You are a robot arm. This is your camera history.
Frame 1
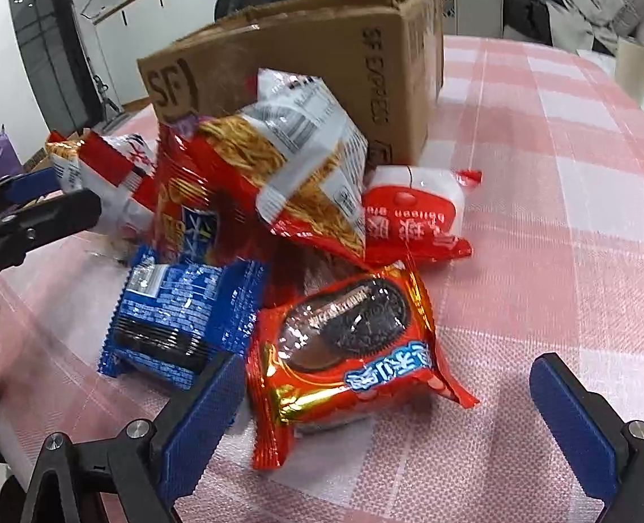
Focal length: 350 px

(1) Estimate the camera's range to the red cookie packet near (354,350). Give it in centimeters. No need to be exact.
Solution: About 11 centimetres
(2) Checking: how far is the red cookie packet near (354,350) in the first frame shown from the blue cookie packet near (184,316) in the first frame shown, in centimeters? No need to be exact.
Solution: About 7 centimetres
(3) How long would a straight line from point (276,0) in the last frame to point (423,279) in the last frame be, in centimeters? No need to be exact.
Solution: About 190 centimetres
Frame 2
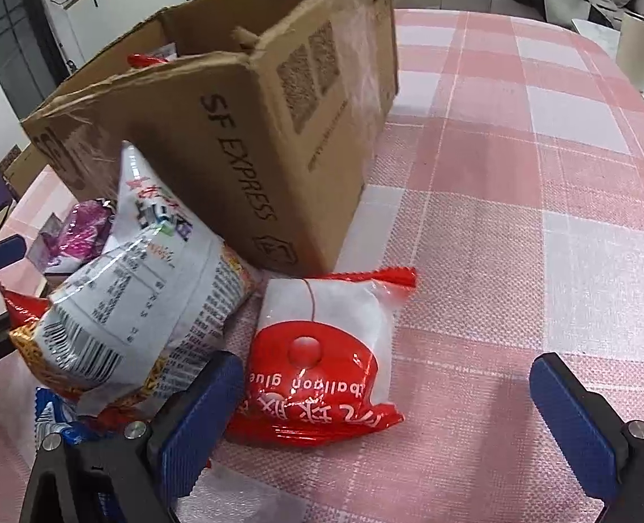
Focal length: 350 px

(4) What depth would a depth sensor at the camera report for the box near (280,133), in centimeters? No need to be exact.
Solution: About 9 centimetres
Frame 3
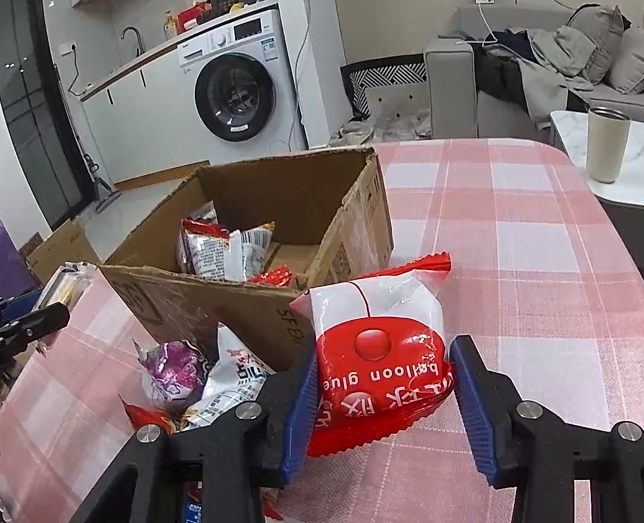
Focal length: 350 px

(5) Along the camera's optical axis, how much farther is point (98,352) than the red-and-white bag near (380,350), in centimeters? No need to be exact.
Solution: About 23 centimetres
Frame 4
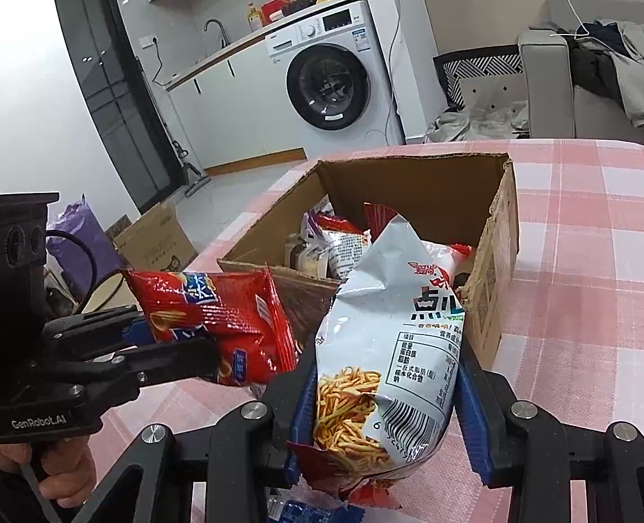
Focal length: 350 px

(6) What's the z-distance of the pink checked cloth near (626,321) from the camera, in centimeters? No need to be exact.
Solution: About 19 centimetres
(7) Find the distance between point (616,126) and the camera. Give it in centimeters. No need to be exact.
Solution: About 92 centimetres
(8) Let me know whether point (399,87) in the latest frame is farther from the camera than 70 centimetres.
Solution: Yes
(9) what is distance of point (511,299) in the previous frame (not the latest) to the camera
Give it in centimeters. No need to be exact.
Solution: About 25 centimetres
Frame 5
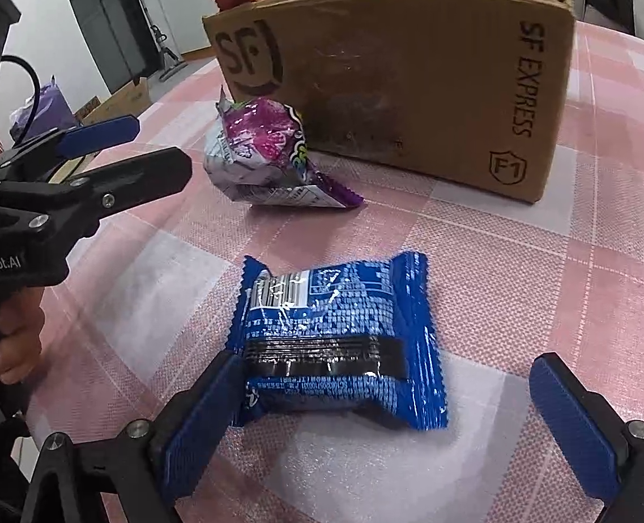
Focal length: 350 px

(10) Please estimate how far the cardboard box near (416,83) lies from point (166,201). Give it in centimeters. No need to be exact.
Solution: About 20 centimetres
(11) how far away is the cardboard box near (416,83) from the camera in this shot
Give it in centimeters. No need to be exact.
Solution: About 14 centimetres
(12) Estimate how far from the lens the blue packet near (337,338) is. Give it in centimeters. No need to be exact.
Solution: About 12 centimetres
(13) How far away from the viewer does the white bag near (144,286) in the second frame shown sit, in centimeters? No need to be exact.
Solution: About 8 centimetres
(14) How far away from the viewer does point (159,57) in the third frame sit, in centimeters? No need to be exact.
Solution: About 175 centimetres
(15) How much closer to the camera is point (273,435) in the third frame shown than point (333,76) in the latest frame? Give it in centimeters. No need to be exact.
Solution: 9 centimetres
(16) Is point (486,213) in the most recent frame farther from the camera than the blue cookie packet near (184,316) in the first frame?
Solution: Yes
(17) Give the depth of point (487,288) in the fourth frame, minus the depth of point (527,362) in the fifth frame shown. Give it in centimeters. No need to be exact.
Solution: 6 centimetres
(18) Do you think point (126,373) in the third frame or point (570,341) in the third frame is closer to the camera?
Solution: Point (570,341) in the third frame
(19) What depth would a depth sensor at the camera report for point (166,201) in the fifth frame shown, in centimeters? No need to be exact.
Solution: About 24 centimetres
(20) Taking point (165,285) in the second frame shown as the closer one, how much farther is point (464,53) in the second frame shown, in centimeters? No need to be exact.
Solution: About 20 centimetres
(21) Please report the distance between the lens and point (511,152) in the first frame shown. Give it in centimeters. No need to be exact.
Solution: About 21 centimetres
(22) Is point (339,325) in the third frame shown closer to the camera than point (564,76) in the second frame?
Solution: Yes
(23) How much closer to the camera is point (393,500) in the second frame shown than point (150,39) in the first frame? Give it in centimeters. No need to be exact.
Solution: 177 centimetres
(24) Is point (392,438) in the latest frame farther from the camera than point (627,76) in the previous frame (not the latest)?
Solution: No
